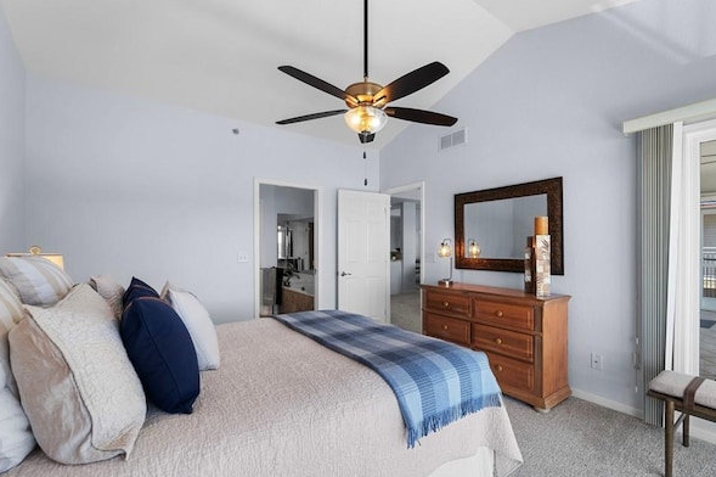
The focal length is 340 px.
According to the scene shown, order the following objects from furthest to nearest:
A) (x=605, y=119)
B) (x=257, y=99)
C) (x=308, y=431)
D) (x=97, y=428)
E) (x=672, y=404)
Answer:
1. (x=257, y=99)
2. (x=605, y=119)
3. (x=672, y=404)
4. (x=308, y=431)
5. (x=97, y=428)

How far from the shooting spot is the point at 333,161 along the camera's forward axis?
4.68 metres

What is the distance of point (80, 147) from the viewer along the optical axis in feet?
10.2

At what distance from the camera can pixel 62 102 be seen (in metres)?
3.04

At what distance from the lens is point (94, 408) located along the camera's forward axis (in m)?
0.86

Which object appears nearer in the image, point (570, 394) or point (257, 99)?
point (570, 394)

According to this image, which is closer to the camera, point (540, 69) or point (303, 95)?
point (540, 69)

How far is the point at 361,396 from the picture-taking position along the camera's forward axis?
4.13 ft

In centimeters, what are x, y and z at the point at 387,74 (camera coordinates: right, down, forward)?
(30, -167, 345)

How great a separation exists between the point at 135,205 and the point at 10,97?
1.18m

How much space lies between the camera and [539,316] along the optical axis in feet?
8.52

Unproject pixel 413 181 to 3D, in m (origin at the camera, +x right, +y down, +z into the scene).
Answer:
(0.74, -0.74, 4.41)

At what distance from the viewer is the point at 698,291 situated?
228 centimetres

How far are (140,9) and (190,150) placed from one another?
4.53 ft

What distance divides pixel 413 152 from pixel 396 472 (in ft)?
12.4

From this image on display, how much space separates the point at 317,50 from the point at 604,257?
3.03 m

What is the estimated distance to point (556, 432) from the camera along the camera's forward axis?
2.29 metres

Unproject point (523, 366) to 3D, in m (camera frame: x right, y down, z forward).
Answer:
(1.34, 1.04, 2.68)

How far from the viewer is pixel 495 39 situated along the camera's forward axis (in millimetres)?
3270

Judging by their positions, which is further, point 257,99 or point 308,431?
point 257,99

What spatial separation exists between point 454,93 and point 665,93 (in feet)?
6.35

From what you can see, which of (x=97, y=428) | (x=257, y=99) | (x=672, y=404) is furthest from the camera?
(x=257, y=99)

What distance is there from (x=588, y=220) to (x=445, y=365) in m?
2.11
